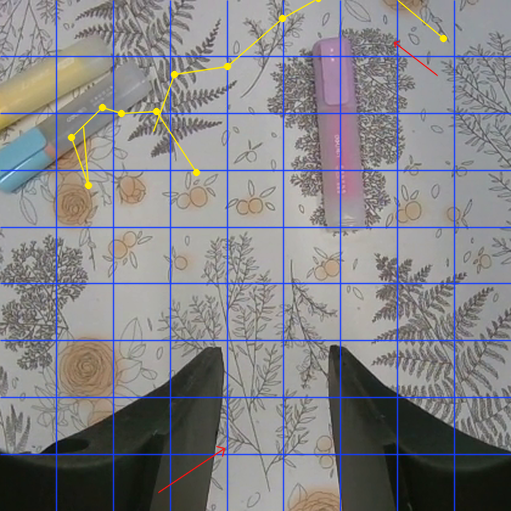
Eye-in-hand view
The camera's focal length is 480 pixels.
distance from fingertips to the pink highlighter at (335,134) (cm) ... 18
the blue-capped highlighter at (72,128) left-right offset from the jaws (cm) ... left by 13
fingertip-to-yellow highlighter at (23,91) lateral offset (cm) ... left by 16
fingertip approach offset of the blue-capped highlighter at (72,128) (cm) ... 19
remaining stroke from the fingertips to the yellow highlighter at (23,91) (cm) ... 21
